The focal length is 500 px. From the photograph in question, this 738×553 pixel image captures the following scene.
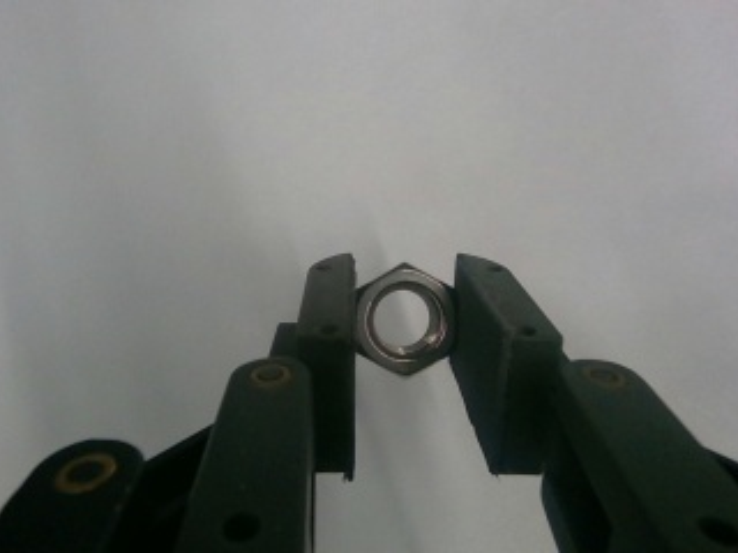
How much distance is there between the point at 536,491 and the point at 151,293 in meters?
0.121

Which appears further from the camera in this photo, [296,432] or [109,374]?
[109,374]

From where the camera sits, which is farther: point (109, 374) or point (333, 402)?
point (109, 374)

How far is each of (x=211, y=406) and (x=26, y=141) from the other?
9.7 centimetres

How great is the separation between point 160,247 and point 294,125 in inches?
2.11

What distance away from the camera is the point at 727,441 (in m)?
0.141

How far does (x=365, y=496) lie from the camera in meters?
0.135

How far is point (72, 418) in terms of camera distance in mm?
136

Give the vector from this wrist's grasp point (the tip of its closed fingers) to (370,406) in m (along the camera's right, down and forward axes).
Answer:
(-0.006, 0.028, 0.026)

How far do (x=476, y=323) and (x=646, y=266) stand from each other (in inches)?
3.36

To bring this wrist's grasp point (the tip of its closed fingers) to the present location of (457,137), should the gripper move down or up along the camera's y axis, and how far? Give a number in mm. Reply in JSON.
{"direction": "up", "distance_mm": 51}

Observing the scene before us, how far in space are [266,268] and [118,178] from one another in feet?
0.171

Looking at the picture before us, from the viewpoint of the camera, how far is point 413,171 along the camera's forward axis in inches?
5.88

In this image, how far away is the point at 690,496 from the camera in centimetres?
5.1

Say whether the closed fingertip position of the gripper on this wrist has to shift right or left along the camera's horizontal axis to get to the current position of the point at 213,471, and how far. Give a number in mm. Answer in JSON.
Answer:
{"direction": "left", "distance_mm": 24}

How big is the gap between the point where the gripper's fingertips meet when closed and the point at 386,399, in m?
0.037

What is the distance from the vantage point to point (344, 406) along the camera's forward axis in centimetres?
7.7

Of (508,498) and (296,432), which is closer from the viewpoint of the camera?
(296,432)

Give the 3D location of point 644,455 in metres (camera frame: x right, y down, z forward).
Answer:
(0.031, 0.020, 0.057)

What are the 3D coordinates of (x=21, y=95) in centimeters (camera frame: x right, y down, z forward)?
(-10.5, -5.5, 14.9)

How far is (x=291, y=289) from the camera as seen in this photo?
143mm

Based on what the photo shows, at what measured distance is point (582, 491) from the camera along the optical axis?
6.5cm

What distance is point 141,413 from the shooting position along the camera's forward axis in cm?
13.7

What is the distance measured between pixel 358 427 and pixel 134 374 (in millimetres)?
64

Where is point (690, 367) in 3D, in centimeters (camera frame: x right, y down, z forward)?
(9.1, 2.6, 14.3)
